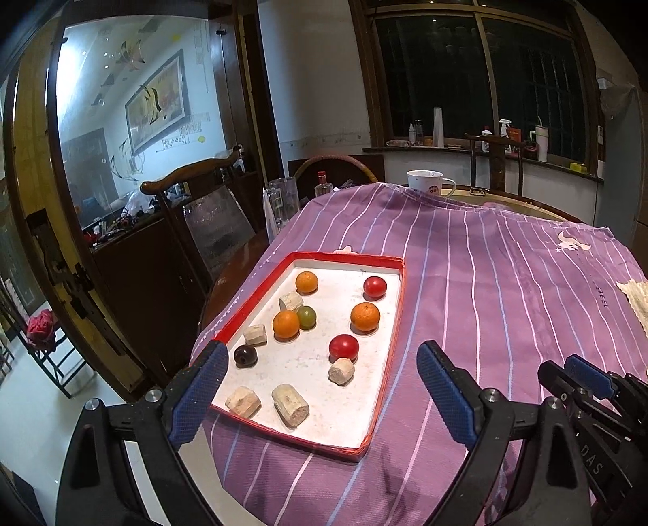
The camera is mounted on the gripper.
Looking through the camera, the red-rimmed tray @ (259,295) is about 36.8 centimetres away.
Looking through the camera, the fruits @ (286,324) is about 29.7 centimetres away.
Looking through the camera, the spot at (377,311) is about 29.3 centimetres away.
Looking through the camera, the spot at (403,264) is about 36.3 centimetres away.
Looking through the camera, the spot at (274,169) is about 178.7 centimetres away.
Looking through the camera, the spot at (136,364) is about 96.8 centimetres away.
